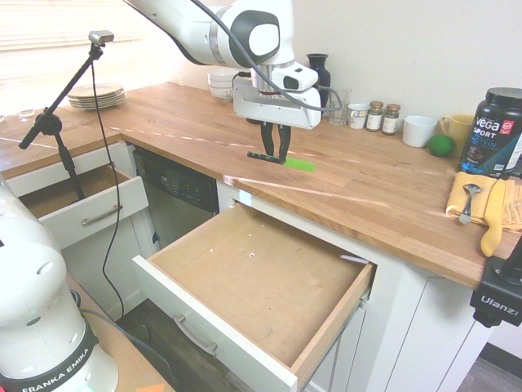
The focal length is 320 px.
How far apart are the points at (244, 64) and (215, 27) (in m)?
0.070
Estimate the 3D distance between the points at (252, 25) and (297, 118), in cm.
20.3
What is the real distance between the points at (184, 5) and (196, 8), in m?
0.023
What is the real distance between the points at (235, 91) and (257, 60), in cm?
17.2
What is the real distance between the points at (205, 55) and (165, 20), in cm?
8.1
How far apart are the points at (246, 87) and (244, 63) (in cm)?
14.7
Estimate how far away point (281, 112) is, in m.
0.652
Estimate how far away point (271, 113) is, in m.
0.667
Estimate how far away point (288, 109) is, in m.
0.639
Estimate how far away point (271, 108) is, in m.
0.661
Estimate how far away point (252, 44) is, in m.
0.505
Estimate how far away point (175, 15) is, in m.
0.523
